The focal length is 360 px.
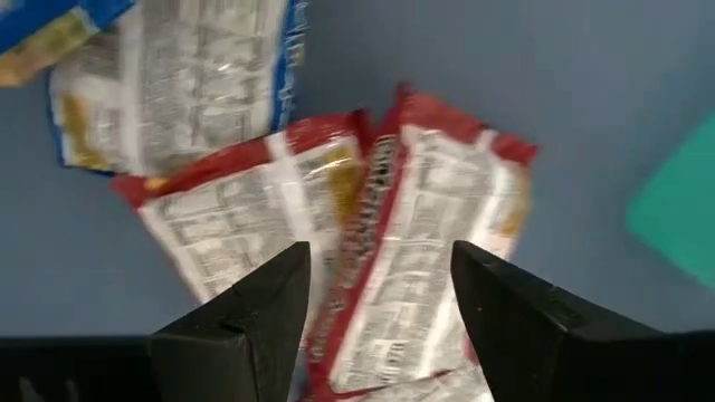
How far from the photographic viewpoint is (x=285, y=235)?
168 mm

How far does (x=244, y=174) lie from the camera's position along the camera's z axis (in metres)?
0.153

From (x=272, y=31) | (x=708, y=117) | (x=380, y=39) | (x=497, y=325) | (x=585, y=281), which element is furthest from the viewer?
(x=585, y=281)

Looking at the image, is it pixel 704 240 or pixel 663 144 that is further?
pixel 663 144

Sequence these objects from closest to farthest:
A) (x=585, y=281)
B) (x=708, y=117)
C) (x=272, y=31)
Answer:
(x=272, y=31) < (x=708, y=117) < (x=585, y=281)

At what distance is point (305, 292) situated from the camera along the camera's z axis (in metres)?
0.096

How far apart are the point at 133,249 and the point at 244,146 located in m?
0.106

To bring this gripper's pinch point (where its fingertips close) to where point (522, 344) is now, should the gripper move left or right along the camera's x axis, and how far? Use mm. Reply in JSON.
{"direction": "right", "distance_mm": 22}

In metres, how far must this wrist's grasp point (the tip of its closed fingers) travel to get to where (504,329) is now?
0.040

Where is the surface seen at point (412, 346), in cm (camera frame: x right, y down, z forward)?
(2.8, 7.0, 17.1)

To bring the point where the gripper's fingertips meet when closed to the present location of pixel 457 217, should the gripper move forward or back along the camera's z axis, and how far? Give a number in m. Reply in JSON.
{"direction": "forward", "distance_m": 0.050}

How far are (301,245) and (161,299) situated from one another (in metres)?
0.163

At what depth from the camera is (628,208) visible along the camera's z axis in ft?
0.743

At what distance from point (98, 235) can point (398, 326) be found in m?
0.169

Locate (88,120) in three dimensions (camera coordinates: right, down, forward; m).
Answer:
(-0.112, -0.033, 0.151)

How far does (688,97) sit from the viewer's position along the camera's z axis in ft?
0.664

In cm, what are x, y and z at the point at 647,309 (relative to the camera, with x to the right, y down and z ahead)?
(21.4, 8.2, 26.2)

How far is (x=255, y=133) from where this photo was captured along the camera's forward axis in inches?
6.21

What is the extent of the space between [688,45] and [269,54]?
21.8 centimetres

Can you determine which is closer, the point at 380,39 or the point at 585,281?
the point at 380,39

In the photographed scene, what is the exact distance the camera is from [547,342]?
0.063 metres

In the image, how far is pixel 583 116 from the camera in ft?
0.659

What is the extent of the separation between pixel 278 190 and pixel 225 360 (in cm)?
11.0

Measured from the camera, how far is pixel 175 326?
0.199ft

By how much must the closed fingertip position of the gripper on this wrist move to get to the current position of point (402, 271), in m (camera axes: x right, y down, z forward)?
(0.010, 0.012, 0.043)

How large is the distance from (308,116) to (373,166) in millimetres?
59

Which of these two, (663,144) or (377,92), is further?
(663,144)
